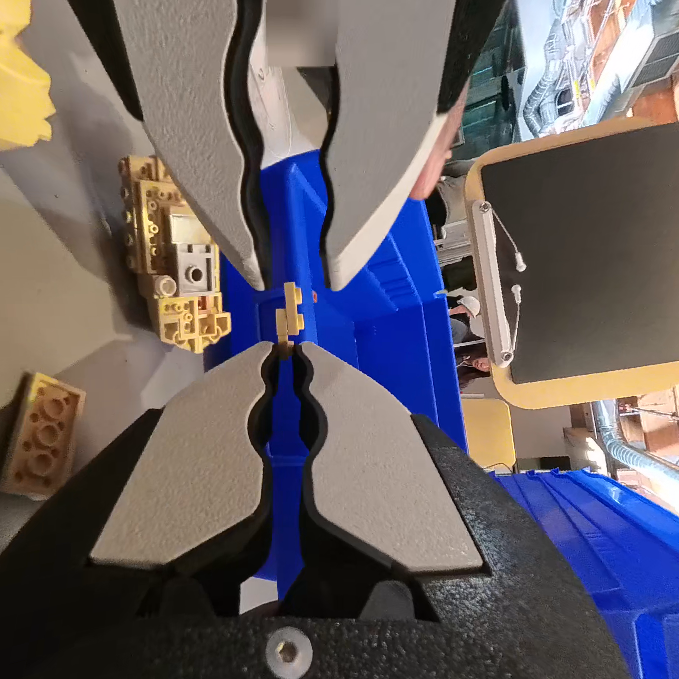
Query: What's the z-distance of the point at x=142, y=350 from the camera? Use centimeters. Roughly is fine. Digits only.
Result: 15
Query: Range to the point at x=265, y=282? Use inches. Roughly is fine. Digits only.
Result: 5
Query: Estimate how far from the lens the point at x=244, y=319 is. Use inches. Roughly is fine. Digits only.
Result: 8
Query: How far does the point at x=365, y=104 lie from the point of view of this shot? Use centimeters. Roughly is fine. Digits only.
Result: 9
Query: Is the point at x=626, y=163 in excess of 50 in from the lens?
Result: no
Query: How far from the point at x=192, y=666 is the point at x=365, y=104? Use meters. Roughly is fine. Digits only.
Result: 0.10
